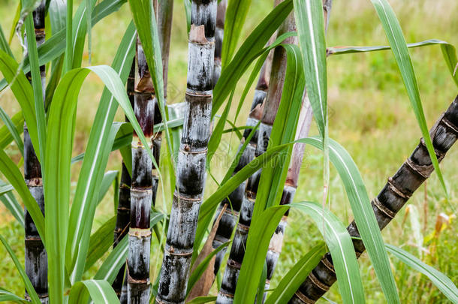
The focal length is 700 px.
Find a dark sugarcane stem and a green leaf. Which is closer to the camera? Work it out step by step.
Dark sugarcane stem: pixel (254, 178), depth ≈ 116.2 cm
Green leaf: pixel (97, 161), depth ≈ 102.7 cm
Depths: 102.7 < 116.2
Closer: green leaf
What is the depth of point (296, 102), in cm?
104.4
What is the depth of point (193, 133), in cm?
99.0
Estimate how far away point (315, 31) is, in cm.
80.5
